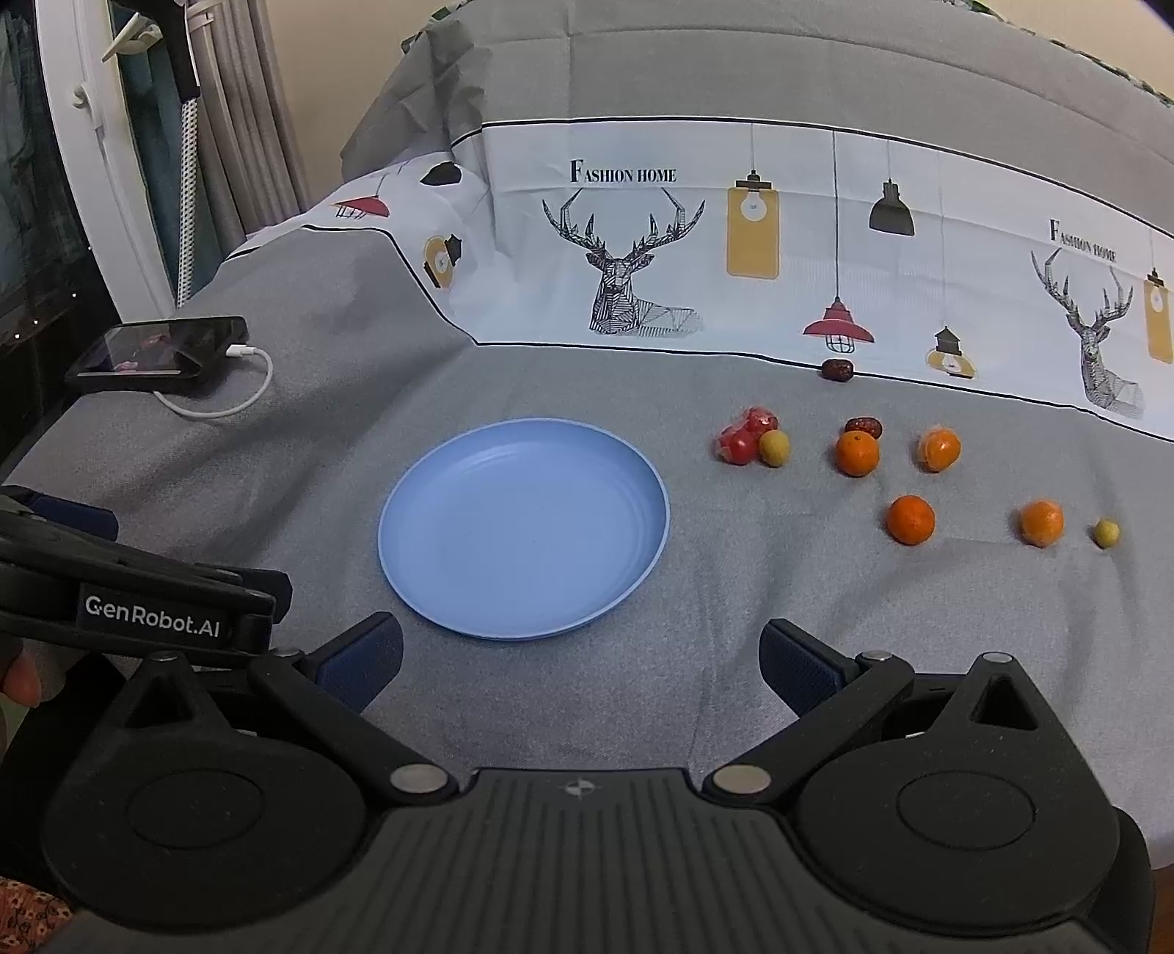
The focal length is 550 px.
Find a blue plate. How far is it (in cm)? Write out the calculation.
Position in the image: (519, 528)
Endpoints: (378, 529), (668, 529)
Apparent size = 668 - 378 = 290 px
Real size ~ 19.7 cm
Distance = focal length * real size / apparent size = 550 * 19.7 / 290 = 37.4 cm
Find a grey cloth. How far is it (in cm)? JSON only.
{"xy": [283, 485], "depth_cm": 36.5}
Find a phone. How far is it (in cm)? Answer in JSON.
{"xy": [169, 356], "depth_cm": 29.4}
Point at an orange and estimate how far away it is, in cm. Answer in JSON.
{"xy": [910, 521], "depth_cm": 33.7}
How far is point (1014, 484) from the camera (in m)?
0.37
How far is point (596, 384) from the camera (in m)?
0.51
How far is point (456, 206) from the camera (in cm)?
57.7
